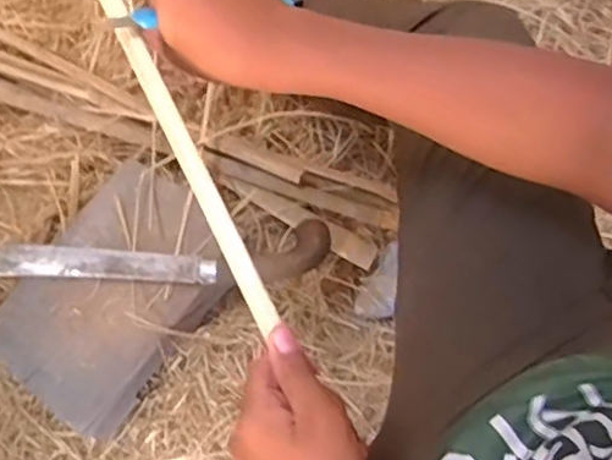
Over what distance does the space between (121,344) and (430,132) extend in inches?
16.96

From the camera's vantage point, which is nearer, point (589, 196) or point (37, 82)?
point (589, 196)

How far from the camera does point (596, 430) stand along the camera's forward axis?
1.261ft

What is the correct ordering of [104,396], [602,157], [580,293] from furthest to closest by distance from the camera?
[104,396] > [580,293] > [602,157]

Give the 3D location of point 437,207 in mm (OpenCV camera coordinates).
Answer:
(108, -18, 564)

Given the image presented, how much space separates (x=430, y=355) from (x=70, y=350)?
1.340 feet

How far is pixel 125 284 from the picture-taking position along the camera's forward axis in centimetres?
75.6

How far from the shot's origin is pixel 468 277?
0.546 meters

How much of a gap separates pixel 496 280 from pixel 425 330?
0.069m

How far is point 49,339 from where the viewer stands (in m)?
0.748

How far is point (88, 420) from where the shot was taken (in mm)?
716

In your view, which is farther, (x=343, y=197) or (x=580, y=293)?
(x=343, y=197)

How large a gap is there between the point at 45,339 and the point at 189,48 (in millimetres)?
418

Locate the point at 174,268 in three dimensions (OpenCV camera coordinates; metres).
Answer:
(-0.145, 0.042, 0.756)

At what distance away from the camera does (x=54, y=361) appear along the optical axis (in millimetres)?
737

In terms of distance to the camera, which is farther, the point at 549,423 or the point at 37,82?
the point at 37,82

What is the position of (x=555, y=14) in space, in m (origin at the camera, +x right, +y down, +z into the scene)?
(0.348, -0.301, 0.972)

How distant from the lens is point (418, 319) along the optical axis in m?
0.545

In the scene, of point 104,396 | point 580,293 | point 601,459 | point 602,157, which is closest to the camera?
point 601,459

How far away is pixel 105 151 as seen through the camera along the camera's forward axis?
2.872 ft

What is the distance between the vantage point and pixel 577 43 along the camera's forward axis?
0.968 m

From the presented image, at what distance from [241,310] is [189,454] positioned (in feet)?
0.563

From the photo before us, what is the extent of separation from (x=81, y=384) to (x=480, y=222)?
44.6 centimetres
